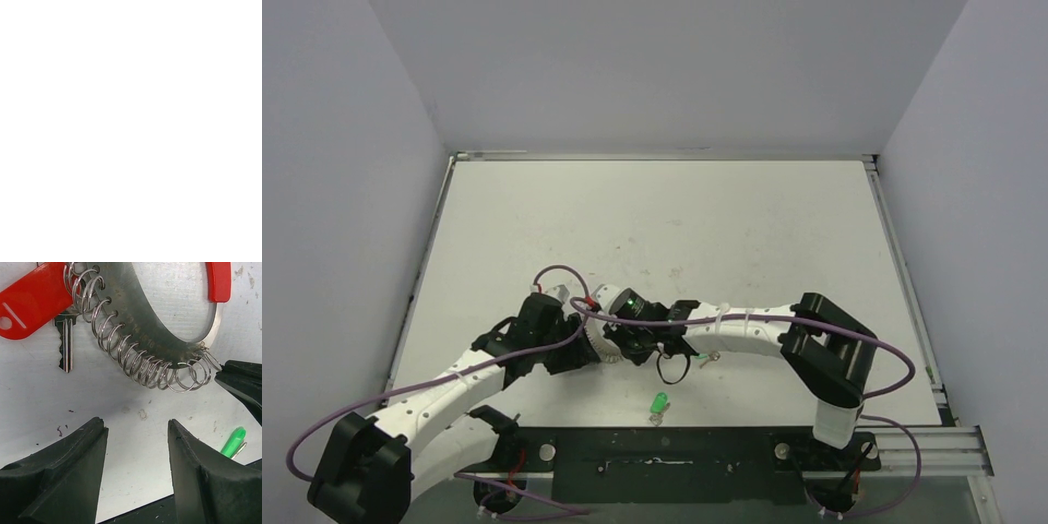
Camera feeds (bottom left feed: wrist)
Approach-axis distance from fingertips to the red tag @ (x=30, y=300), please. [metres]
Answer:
0.027m
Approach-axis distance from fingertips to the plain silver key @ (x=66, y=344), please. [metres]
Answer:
0.027m
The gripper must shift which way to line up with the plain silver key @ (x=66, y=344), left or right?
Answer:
left
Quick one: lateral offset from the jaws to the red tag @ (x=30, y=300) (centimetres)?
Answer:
left 5.0cm
